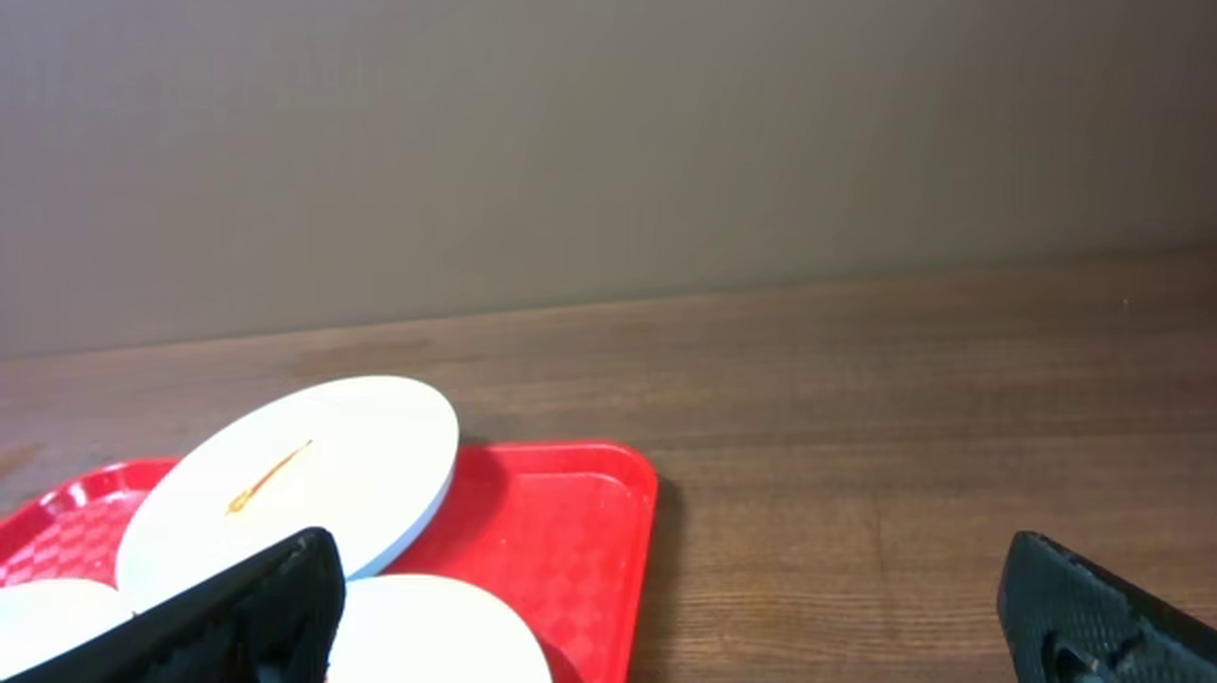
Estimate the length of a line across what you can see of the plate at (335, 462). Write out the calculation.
True size ≈ 18.2 cm
Opposite edges: (137, 511), (453, 462)
Size in pixels = √((453 − 137)² + (511 − 462)²) = 320 px
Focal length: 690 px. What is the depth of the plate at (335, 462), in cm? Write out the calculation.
Distance from the camera = focal length × true size / size in pixels = 690 × 18.2 / 320 = 39.2 cm
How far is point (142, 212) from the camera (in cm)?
62.3
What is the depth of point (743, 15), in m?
0.531
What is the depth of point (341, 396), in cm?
45.7
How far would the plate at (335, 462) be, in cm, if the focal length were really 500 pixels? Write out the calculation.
Distance from the camera = focal length × true size / size in pixels = 500 × 18.2 / 320 = 28.4 cm
